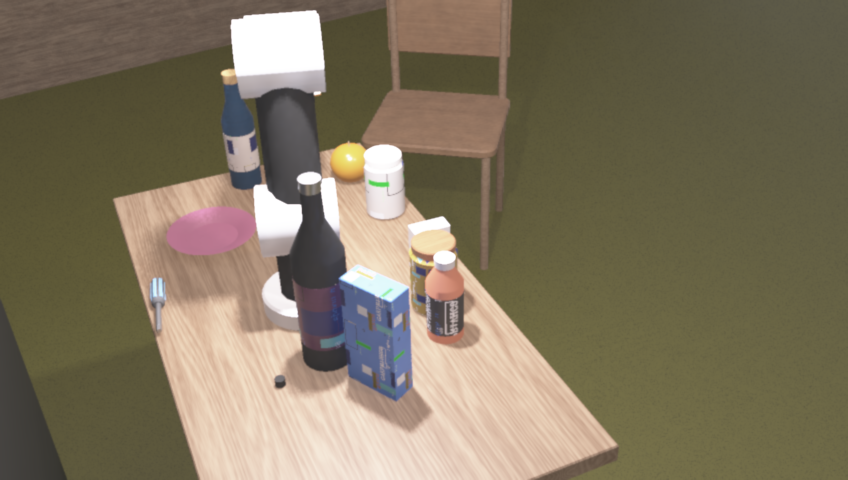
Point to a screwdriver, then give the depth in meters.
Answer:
(158, 300), 1.389 meters

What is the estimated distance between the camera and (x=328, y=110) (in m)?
4.067

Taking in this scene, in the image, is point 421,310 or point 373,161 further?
point 373,161

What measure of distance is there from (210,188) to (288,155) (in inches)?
21.07

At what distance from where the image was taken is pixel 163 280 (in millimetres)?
1443

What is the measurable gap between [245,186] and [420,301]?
52.7 cm

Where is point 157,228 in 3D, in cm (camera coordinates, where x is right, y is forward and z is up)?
(-48.6, 159.9, 2.1)

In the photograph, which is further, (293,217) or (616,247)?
(616,247)

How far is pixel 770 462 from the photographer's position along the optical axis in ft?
7.438

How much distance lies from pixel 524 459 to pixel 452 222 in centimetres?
215.3

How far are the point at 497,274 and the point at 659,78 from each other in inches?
71.94

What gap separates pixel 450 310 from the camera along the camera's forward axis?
1.279 metres

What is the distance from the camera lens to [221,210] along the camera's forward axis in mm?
1617

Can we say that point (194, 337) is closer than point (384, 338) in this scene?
No

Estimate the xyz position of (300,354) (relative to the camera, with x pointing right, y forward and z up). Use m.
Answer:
(-0.183, 1.303, -0.170)

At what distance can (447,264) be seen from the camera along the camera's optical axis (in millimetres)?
1249

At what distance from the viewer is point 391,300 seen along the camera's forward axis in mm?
1119

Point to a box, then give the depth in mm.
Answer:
[377, 331], 1165 mm

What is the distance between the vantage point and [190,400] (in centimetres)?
122.8
